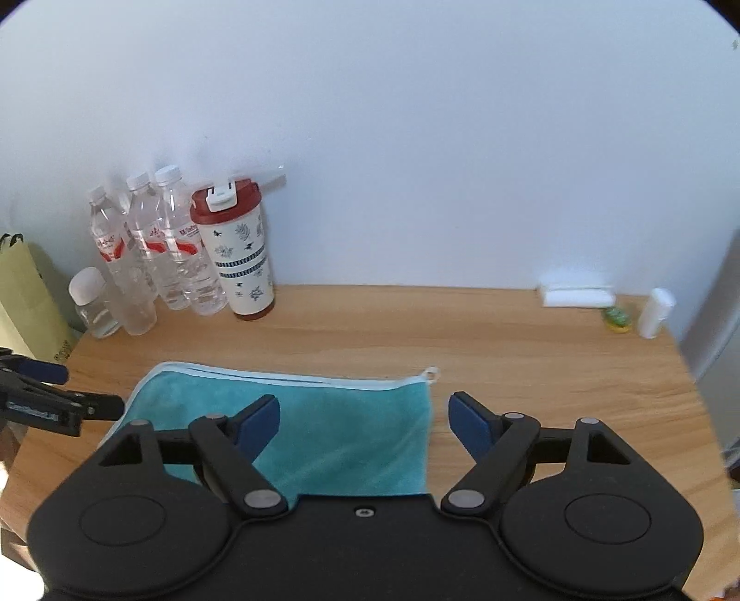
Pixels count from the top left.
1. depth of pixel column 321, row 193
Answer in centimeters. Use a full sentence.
The depth of pixel column 321, row 193 is 39.2 cm.
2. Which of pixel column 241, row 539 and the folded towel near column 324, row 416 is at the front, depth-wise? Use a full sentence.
Looking at pixel column 241, row 539 and the folded towel near column 324, row 416, the camera sits closer to pixel column 241, row 539.
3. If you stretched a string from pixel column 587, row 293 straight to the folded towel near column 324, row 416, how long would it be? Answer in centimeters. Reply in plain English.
Straight-line distance, pixel column 587, row 293 to the folded towel near column 324, row 416: 39.7 cm.
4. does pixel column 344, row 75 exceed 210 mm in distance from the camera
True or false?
True
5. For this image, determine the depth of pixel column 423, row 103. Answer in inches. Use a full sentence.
The depth of pixel column 423, row 103 is 12.3 in.
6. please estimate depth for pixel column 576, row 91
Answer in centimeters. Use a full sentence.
Looking through the camera, pixel column 576, row 91 is about 27.1 cm away.
